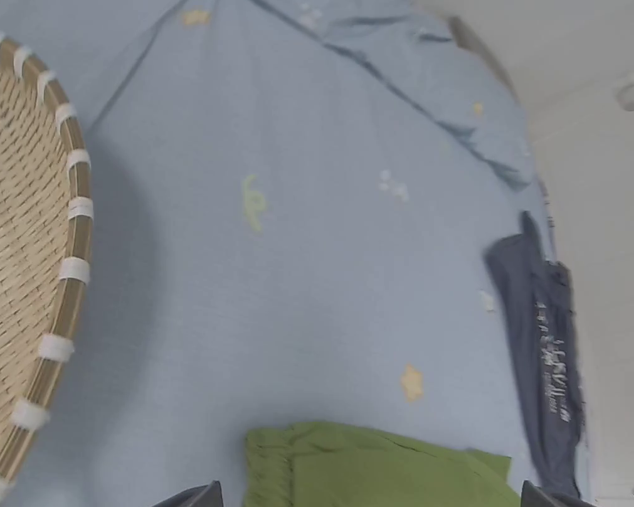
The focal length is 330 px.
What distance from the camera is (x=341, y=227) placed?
32.8cm

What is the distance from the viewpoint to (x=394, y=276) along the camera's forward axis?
1.139 ft

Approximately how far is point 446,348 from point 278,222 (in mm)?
239

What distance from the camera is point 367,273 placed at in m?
0.323

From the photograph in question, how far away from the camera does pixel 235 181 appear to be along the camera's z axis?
0.278m

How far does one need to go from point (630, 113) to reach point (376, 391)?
125.6 cm

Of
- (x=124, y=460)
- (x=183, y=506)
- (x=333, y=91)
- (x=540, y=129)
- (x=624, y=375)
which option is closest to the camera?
(x=183, y=506)

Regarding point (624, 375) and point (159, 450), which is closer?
point (159, 450)

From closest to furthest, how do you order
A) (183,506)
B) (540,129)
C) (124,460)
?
(183,506)
(124,460)
(540,129)

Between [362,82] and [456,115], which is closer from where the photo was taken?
[362,82]

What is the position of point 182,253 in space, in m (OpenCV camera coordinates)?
(-0.095, -0.002, 0.229)

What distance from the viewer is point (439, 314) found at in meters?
0.370

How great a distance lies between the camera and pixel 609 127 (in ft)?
2.714

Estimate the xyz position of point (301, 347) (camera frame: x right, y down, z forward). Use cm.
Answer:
(-1.3, 7.2, 24.9)

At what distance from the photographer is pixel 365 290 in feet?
1.026

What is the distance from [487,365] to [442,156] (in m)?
0.357

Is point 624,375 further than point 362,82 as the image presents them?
Yes

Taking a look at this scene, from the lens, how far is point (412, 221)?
1.334 feet

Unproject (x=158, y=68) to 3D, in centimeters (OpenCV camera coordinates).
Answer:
(-14.6, -17.2, 27.8)

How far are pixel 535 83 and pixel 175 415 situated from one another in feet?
5.747

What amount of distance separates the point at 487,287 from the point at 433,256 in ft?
0.468

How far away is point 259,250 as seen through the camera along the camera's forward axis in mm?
265

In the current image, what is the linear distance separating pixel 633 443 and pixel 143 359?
1020 millimetres
